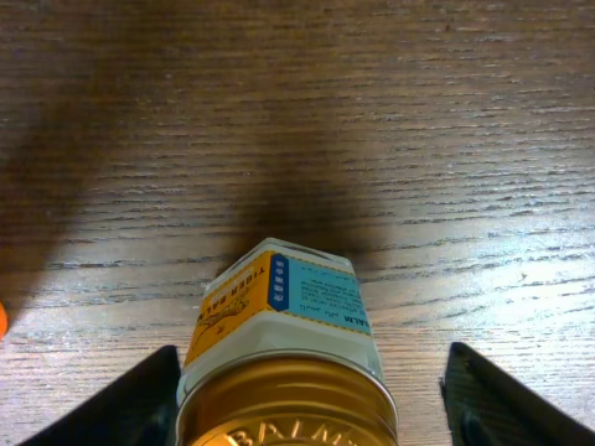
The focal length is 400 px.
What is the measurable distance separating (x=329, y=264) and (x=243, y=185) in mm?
28

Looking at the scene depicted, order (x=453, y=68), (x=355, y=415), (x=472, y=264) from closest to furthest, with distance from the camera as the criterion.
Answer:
(x=355, y=415) < (x=453, y=68) < (x=472, y=264)

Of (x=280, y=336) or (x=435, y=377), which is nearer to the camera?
(x=280, y=336)

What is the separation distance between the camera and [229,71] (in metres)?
0.09

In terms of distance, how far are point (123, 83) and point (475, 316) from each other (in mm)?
111

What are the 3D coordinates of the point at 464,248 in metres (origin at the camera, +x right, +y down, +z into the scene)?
(0.045, 0.007, 0.107)

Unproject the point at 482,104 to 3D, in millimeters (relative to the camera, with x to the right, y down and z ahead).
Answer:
(43, -27, 90)

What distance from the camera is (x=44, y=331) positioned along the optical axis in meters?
0.12

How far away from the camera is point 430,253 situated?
0.11m

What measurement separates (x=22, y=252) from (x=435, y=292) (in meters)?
0.11

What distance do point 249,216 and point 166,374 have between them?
0.133ft

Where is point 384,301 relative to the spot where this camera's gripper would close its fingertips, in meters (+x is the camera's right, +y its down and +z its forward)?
(0.021, -0.011, 0.019)

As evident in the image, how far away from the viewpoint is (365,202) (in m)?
0.10

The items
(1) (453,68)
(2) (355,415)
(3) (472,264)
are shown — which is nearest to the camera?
(2) (355,415)

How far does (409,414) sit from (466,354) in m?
0.06

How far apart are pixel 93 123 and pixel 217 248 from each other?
4.0cm

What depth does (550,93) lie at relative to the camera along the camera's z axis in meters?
0.09

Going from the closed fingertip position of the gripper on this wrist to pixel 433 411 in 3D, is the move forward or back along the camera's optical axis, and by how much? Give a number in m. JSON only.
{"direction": "forward", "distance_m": 0.039}

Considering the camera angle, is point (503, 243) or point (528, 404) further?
point (503, 243)

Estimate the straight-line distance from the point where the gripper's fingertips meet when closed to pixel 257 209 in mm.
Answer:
40

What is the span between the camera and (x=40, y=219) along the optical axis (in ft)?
0.33

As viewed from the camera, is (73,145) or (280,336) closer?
(280,336)

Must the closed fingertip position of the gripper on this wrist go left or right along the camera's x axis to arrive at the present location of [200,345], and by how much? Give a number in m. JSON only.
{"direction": "left", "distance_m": 0.023}

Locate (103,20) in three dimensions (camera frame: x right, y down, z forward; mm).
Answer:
(-39, -41, 82)

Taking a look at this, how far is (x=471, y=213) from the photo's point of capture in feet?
0.34

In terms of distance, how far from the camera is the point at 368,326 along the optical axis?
8.0cm

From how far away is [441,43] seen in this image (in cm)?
8.5
